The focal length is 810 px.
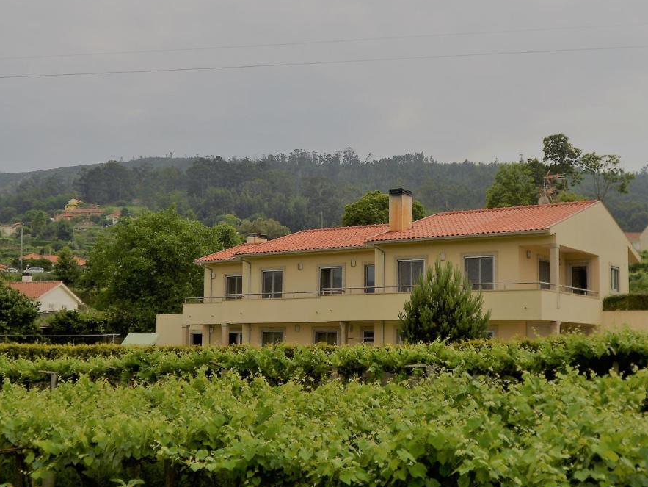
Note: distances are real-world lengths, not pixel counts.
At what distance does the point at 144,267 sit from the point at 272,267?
674 inches

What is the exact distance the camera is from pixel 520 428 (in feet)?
24.1

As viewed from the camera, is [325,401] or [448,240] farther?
[448,240]

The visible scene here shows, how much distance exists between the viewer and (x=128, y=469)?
8.83m

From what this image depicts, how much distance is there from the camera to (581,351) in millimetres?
14621

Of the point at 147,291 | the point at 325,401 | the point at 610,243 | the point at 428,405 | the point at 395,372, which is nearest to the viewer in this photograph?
the point at 428,405

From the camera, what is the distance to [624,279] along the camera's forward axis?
36.4 m

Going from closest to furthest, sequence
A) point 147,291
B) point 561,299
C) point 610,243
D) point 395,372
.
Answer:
point 395,372 → point 561,299 → point 610,243 → point 147,291

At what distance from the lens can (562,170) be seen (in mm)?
69360

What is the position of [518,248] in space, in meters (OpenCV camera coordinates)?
(7.34, 0.19, 30.34)

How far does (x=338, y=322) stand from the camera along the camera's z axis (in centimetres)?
3438

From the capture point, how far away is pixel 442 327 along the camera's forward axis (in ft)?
80.5

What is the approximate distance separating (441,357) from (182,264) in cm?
4117

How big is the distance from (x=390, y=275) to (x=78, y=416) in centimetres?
2494

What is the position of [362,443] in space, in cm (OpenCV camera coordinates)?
(31, 160, 647)

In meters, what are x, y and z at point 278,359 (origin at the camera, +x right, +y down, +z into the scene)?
(-0.97, 2.48, 17.30)

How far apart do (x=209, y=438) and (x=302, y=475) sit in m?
1.25

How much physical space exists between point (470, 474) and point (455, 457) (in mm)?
169

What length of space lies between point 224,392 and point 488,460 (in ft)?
14.9

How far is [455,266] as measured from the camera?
31.2 meters

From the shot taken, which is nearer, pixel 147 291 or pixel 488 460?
pixel 488 460

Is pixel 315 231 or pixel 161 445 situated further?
pixel 315 231

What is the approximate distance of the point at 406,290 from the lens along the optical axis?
33.0 metres
